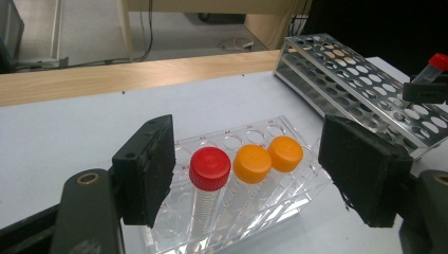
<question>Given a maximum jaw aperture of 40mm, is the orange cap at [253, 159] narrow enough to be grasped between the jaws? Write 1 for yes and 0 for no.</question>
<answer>1</answer>
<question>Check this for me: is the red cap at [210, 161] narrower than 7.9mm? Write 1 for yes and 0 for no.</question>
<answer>0</answer>
